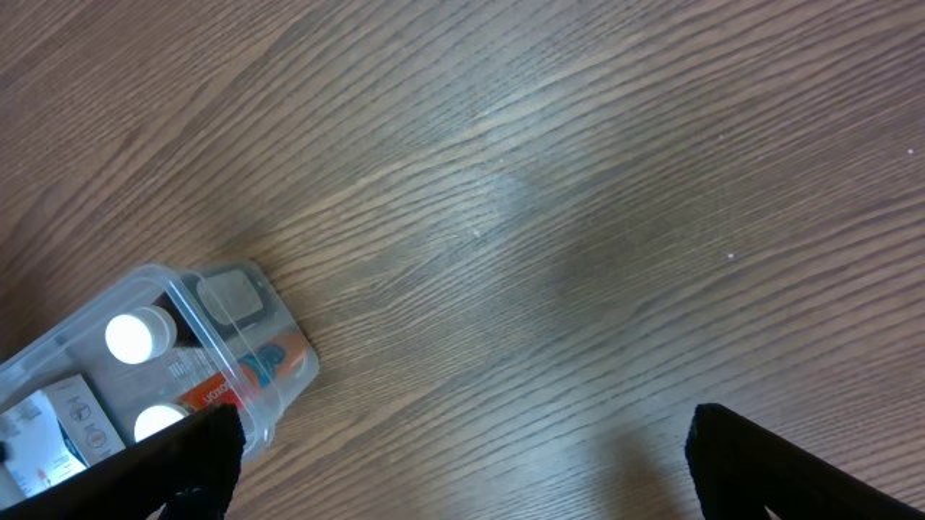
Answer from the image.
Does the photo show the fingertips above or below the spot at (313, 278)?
below
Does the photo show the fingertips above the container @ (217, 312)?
no
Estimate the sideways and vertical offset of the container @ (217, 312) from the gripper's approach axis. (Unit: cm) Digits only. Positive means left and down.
[15.6, 8.5]
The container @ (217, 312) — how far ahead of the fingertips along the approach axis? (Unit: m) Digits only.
0.185
